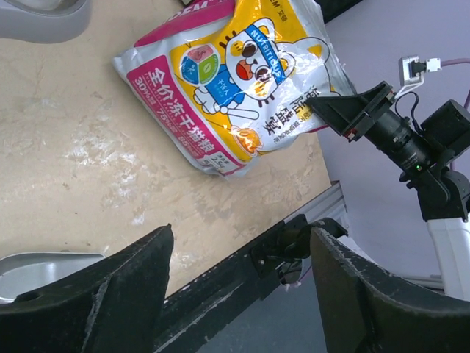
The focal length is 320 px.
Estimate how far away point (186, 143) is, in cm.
51.7
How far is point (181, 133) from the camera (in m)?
0.504
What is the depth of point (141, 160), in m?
0.526
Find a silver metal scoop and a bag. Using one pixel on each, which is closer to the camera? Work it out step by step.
Silver metal scoop: at (23, 271), depth: about 40.0 cm
Bag: at (224, 73), depth: about 45.3 cm
Depths: 40.0 < 45.3
Closer: silver metal scoop
